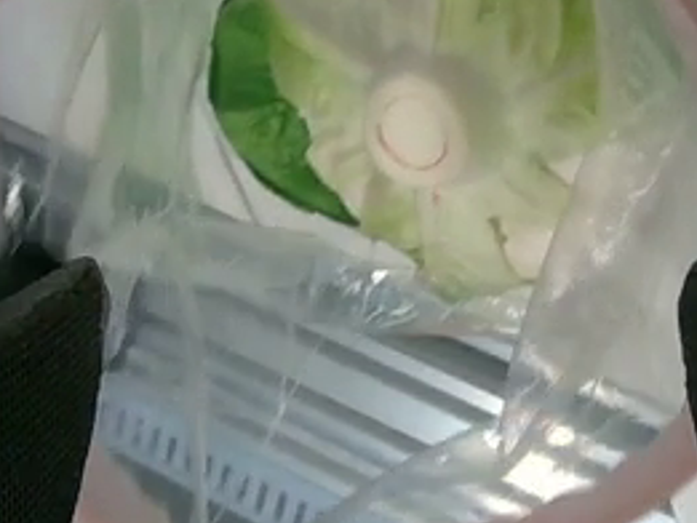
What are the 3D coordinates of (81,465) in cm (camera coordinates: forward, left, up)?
(14.0, 3.5, -2.7)

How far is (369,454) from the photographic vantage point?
1.678 ft

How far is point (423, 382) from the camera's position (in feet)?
1.59

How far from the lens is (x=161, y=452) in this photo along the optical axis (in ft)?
1.86

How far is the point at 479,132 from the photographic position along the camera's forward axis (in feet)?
0.92

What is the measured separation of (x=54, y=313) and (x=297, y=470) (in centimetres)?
41.6

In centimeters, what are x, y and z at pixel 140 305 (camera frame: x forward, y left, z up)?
(53.9, 10.5, -2.2)

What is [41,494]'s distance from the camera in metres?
0.13

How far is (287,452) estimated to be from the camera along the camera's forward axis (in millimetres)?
533

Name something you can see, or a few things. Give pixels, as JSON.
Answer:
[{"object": "green lettuce", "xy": [260, 94]}, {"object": "white cauliflower", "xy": [423, 110]}]

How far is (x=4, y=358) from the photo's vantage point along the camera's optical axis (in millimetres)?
113

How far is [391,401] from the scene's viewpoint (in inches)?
19.52
